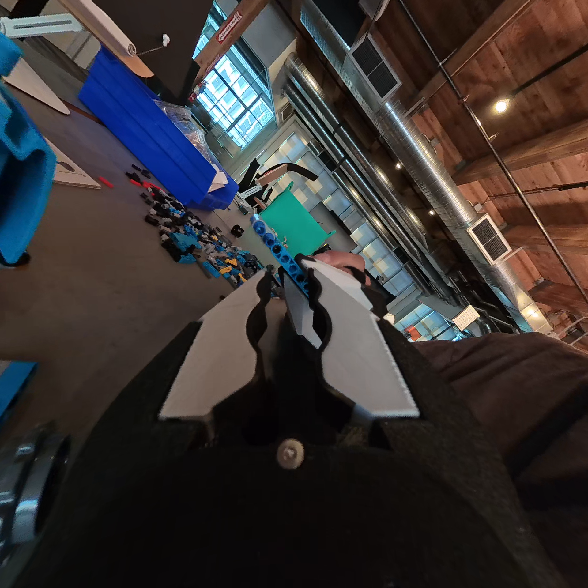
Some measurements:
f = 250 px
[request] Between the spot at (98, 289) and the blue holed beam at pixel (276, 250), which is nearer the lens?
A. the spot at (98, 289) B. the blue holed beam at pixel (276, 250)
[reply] B
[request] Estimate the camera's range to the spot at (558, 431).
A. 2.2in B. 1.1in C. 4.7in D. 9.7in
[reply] D
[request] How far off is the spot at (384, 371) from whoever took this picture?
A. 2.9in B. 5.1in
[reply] A
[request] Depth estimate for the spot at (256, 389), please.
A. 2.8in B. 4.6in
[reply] A
